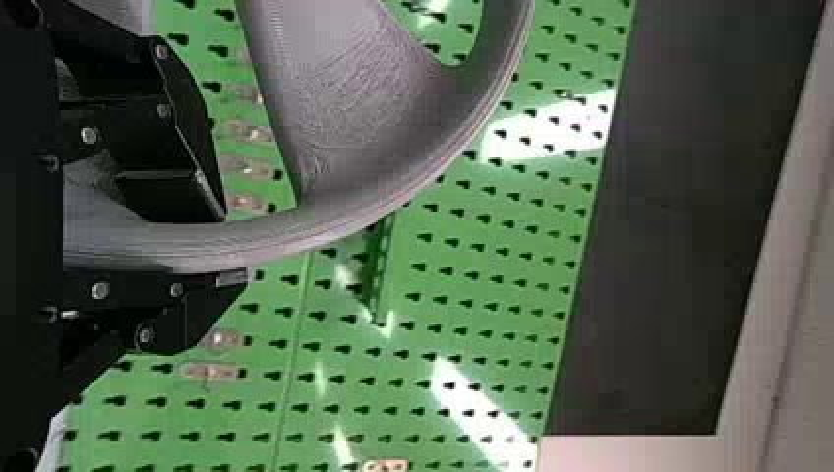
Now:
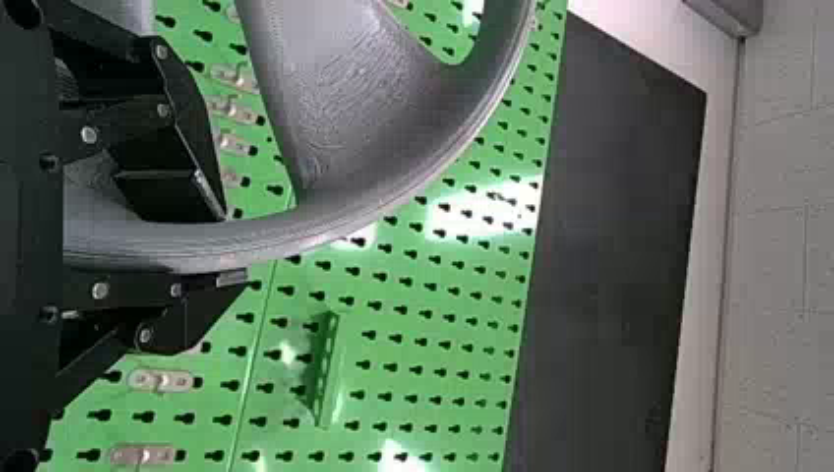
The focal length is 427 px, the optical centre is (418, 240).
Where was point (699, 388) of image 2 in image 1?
[774, 315]
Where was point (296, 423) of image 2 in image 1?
[353, 319]
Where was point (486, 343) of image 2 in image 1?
[546, 252]
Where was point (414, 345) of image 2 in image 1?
[470, 250]
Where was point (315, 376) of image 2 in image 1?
[371, 275]
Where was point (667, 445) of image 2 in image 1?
[732, 370]
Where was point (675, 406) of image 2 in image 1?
[745, 332]
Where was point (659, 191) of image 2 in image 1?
[755, 94]
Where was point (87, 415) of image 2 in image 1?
hidden
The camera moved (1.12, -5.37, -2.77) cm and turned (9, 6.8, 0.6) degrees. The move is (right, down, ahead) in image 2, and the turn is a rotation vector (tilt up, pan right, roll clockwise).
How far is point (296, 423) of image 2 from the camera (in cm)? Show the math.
Same point in image 1: (353, 319)
Lens distortion: small
Corrected for the turn = (353, 319) rotated by (-9, -6.8, -0.6) degrees = (297, 395)
Shift in y = 395 − 423 = -28 px
Pixels from centre = 395 − 240 = 155 px
Depth = (focal length × move down − pixels from centre × move ahead) / shift = (427 × (-5.37) − 155 × (-2.77)) / (-28) = (-2292.99 − (-429.35)) / (-28) = -1863.64 / (-28) = 66.6 cm
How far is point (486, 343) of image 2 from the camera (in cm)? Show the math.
Same point in image 1: (546, 252)
Lens distortion: small
Corrected for the turn = (546, 252) rotated by (-9, -6.8, -0.6) degrees = (494, 318)
Shift in y = 318 − 343 = -25 px
Pixels from centre = 318 − 240 = 78 px
Depth = (focal length × move down − pixels from centre × move ahead) / shift = (427 × (-5.37) − 78 × (-2.77)) / (-25) = (-2292.99 − (-216.06)) / (-25) = -2076.93 / (-25) = 83.1 cm
